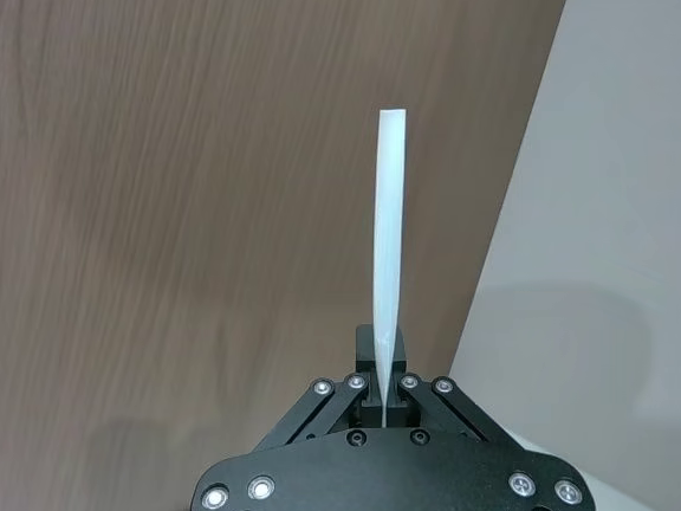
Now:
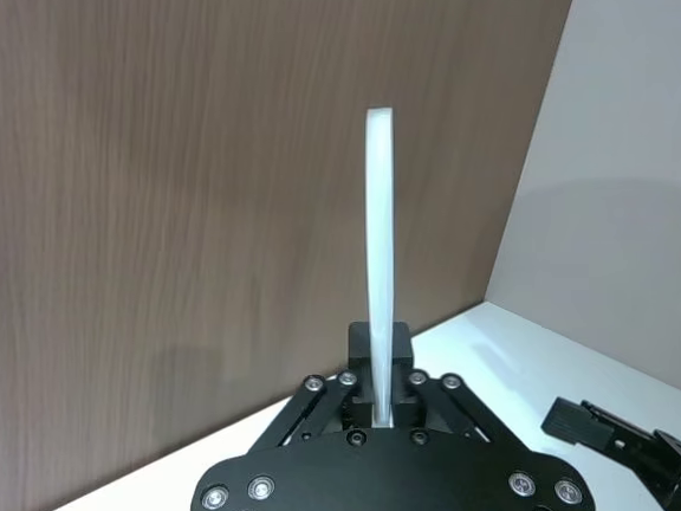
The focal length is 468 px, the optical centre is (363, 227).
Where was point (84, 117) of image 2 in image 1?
[69, 219]
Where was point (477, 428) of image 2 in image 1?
on the gripper
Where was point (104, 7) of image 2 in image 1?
[105, 123]
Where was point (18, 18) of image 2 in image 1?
[24, 133]
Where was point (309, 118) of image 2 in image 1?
[283, 220]
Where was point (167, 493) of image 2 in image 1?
out of view
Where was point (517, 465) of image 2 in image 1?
on the gripper
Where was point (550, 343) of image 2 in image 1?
hidden
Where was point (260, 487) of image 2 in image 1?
on the gripper
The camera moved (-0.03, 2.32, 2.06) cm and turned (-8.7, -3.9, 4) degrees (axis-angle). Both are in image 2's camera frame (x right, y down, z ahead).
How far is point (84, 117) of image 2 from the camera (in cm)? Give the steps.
In image 1: (69, 219)
Lens distortion: small
Without the rotation = (69, 219) rotated by (8.7, 3.9, -4) degrees = (107, 168)
Disparity in y = 168 - 117 = 51 px
Pixels from centre = 168 - 227 = -59 px
Depth = (focal length * move down - pixels from centre * move ahead) / disparity = (468 * 2.32 - (-59) * 2.06) / 51 = (1085.76 - (-121.54)) / 51 = 1207.3 / 51 = 23.7 cm
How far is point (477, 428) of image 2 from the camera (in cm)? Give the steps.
In image 1: it moves with the camera, so can't triangulate
Depth ≈ 14.0 cm
